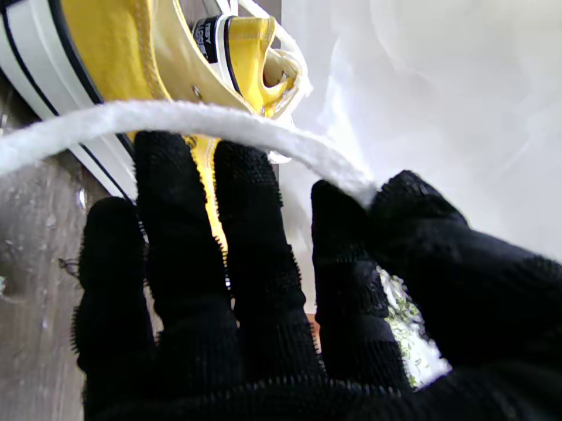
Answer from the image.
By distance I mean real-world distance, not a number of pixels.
spatial distance pixel (461, 99) to pixel (531, 71):
10.1 centimeters
proximity winner pixel (531, 71) vs pixel (38, 165):
pixel (38, 165)
farther from camera (pixel (139, 90) vs pixel (489, 93)):
pixel (489, 93)
pixel (451, 162) distance from viewpoint:
51.7 centimeters
camera depth of pixel (461, 99):
52.7 centimeters
depth at pixel (313, 47):
61.2 centimeters
